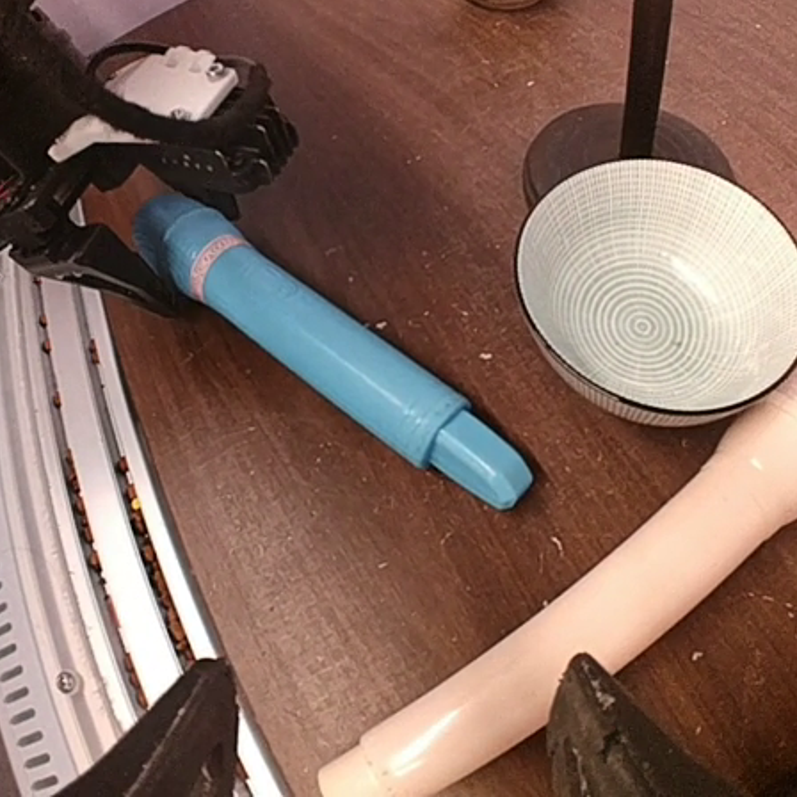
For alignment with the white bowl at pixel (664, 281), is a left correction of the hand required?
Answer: no
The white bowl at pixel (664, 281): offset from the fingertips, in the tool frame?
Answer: right: 11.3 cm, up: 2.7 cm, forward: 16.0 cm
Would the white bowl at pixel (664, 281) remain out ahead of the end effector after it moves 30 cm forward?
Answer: no
